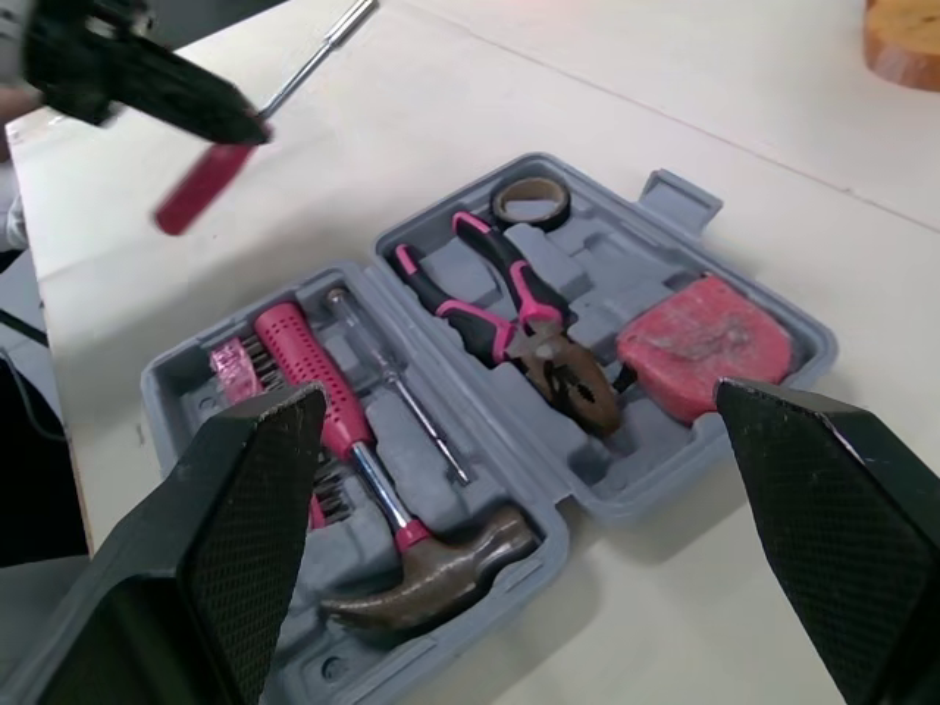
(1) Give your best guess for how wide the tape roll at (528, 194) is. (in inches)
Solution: 1.7 in.
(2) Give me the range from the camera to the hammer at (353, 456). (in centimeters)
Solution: 23.2 cm.
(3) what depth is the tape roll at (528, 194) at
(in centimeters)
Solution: 32.5 cm.
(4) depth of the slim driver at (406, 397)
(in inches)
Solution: 9.6 in.
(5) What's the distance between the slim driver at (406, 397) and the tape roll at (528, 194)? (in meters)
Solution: 0.148 m.
